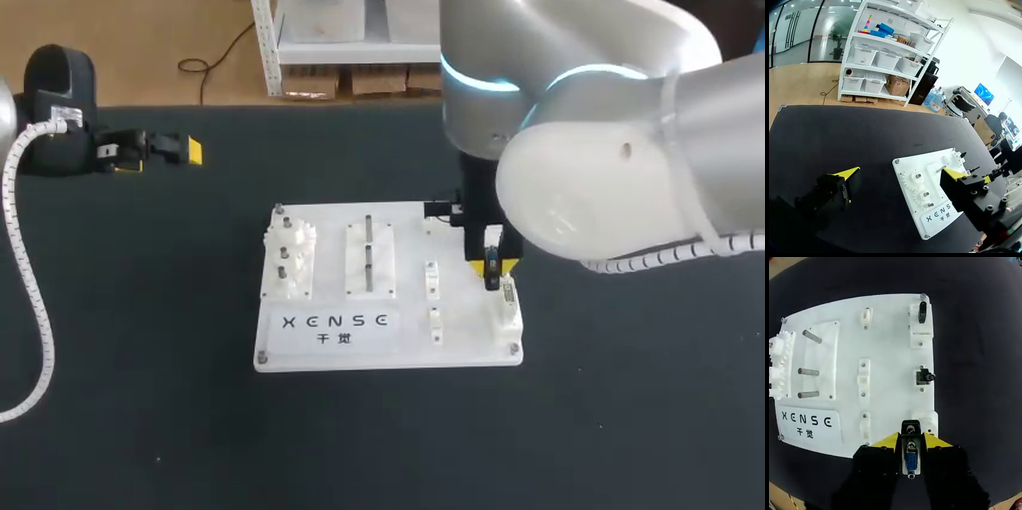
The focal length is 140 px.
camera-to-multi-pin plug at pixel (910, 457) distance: 9.1 centimeters
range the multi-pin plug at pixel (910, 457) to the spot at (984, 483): 23.6 centimeters
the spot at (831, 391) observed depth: 18.8 centimeters
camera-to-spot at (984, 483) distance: 18.4 centimeters
